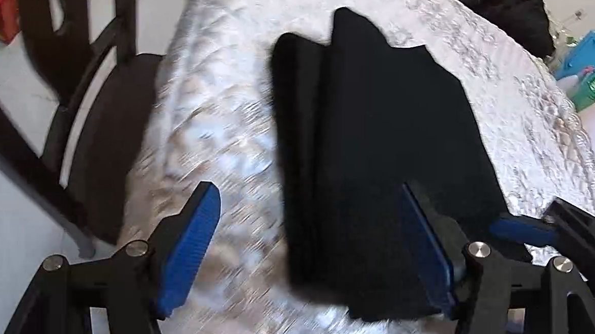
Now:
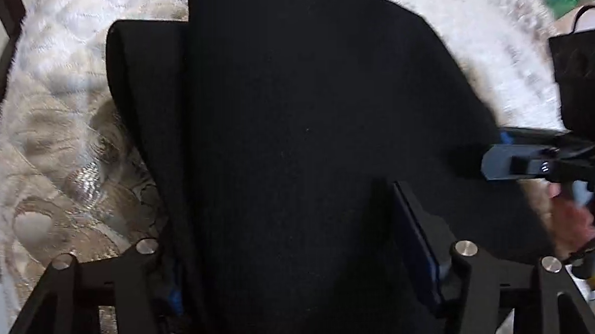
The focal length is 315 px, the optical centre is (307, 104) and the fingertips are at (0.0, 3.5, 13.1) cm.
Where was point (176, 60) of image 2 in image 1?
[318, 73]
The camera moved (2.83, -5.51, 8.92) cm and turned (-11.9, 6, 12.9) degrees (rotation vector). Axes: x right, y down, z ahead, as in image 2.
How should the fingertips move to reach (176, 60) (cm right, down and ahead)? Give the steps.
In image 1: (318, 73)
Lens distortion: too large to triangulate
Estimated depth ≈ 11.4 cm
Right of the camera ≈ -5.1 cm
Down from the camera ≈ -1.7 cm
From the fingertips = (right, down, depth) - fingertips = (-5.1, -1.7, 11.4) - (0.0, 3.5, 13.1) = (-5.1, -5.2, -1.7) cm
If I closed now, would that point be between the fingertips? no
